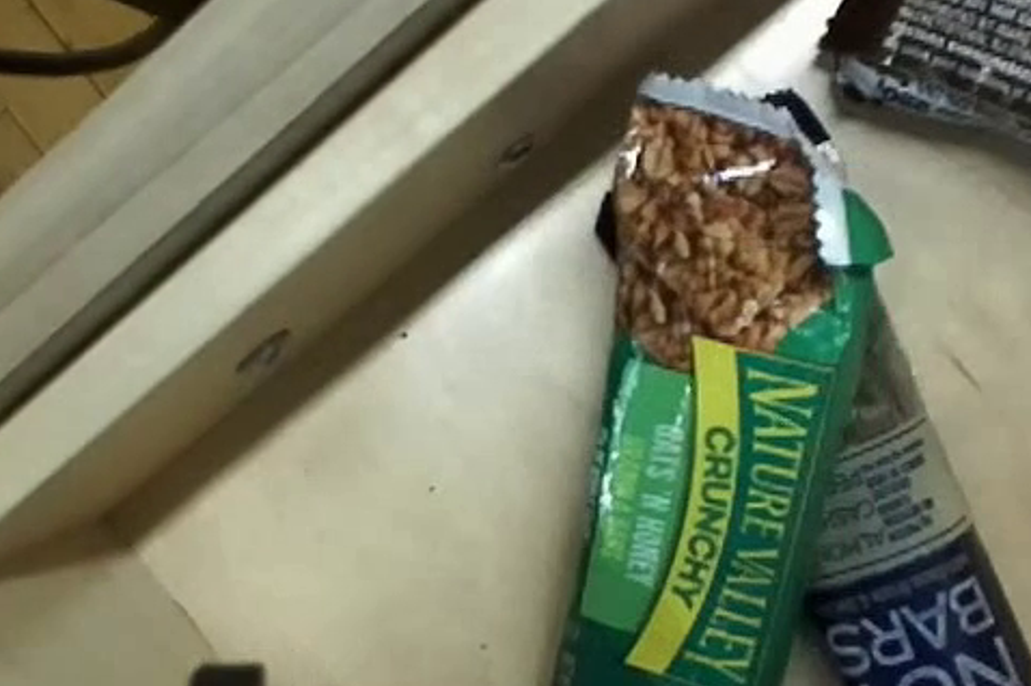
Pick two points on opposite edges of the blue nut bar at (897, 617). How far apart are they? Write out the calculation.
Real size ≈ 3.6 cm
Opposite edges: (815, 643), (1001, 586)
Apparent size = √((1001 - 815)² + (643 - 586)²) = 195 px
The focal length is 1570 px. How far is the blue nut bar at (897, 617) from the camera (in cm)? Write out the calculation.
Distance from the camera = focal length × real size / apparent size = 1570 × 3.6 / 195 = 29.0 cm
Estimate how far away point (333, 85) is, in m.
0.217
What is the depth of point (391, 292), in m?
0.324
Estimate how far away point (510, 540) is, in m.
0.330
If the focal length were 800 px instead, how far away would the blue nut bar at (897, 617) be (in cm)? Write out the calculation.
Distance from the camera = focal length × real size / apparent size = 800 × 3.6 / 195 = 14.8 cm
